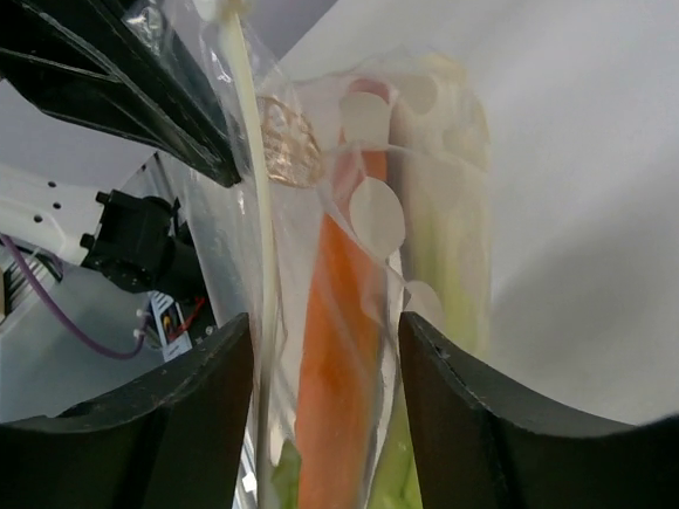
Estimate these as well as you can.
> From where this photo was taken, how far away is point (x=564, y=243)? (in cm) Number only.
34.2
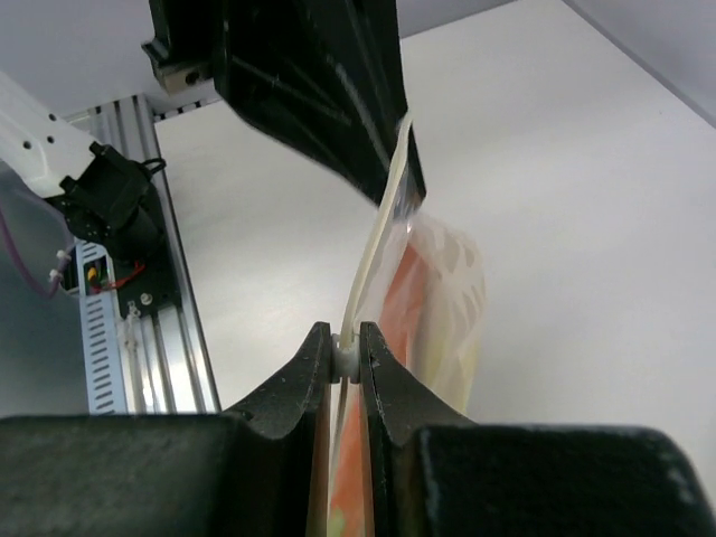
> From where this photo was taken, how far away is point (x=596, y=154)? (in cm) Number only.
57.0
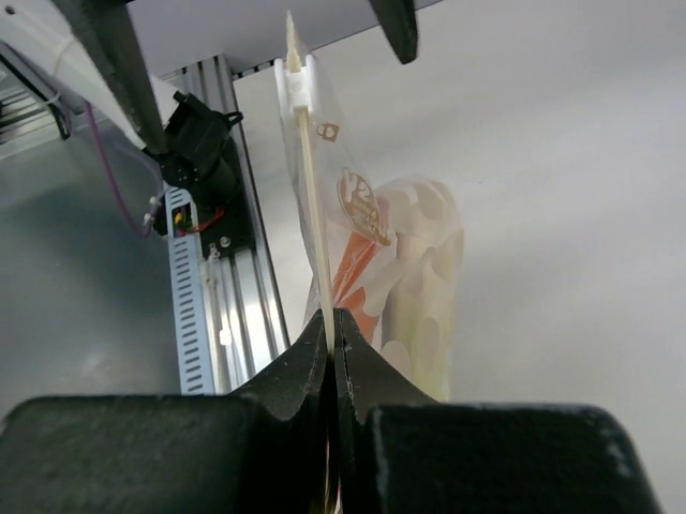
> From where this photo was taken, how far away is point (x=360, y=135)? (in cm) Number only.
58.2
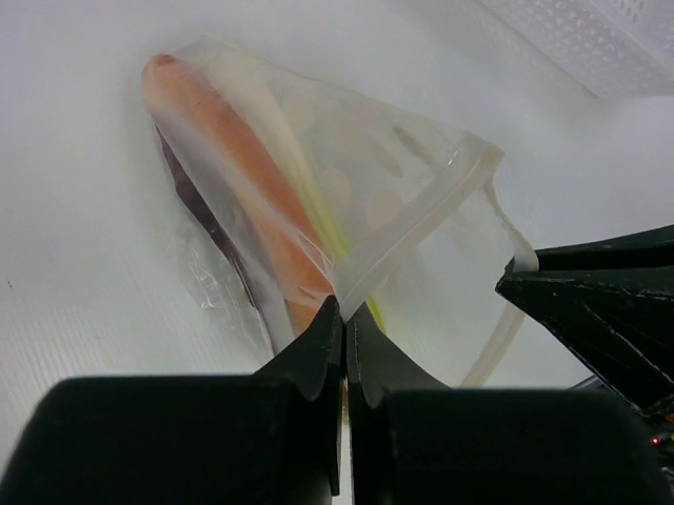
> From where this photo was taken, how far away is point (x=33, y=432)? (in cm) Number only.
3.2
